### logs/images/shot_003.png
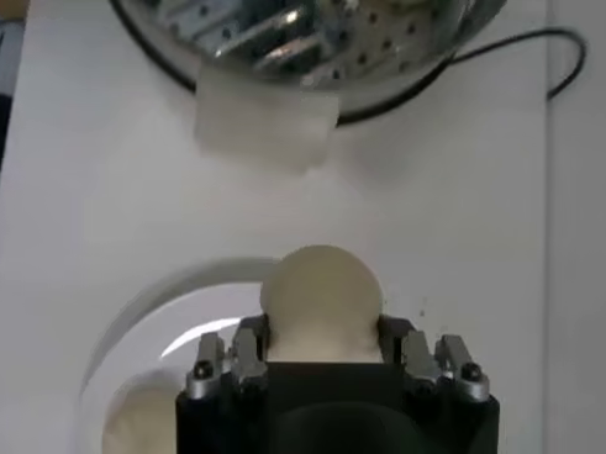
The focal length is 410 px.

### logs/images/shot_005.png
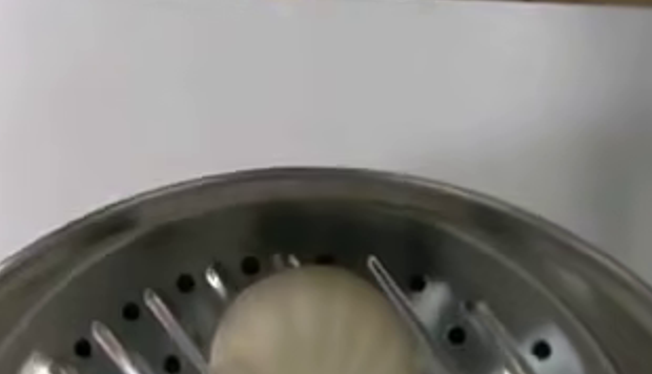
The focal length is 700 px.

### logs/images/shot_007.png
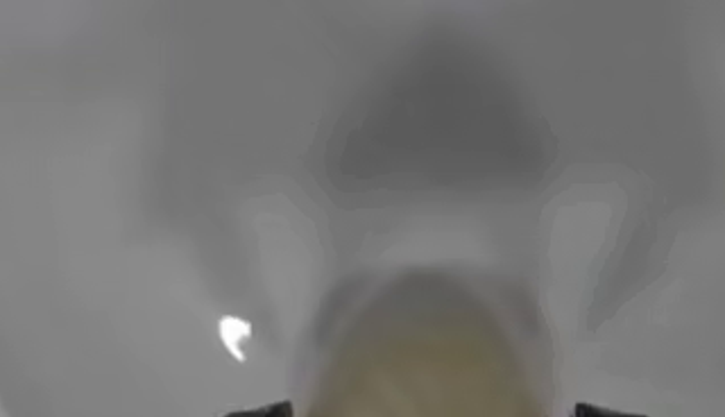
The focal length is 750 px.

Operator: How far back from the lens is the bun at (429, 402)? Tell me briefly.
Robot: Maybe 25.5cm.
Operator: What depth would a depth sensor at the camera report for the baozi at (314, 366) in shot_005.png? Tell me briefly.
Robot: 21.4cm.
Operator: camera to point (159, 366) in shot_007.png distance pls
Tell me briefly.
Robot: Approximately 25.5cm.
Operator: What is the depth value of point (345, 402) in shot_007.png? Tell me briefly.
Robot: Around 25.9cm.
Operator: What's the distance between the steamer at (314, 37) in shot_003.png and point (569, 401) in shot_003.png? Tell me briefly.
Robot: That's roughly 46.4cm.
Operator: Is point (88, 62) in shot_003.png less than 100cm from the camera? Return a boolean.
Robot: true
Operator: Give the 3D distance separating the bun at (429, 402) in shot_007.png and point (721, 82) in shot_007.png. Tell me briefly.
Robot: Around 14.8cm.
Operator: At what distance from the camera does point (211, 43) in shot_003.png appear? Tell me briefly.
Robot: About 29.4cm.
